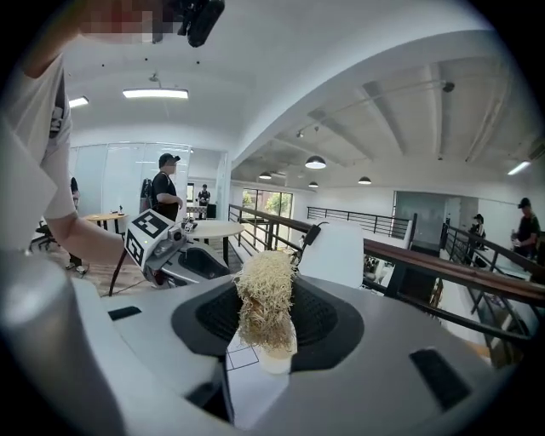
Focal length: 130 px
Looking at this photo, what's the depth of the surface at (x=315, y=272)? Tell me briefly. Around 1.1 ft.
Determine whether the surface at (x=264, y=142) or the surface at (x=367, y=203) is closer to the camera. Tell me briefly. The surface at (x=264, y=142), I think.
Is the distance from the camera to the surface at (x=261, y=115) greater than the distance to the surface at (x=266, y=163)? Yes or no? No.
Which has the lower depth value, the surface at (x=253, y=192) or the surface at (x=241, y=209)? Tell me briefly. The surface at (x=241, y=209) is closer.
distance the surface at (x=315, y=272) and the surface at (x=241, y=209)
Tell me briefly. It's about 8.4 ft.
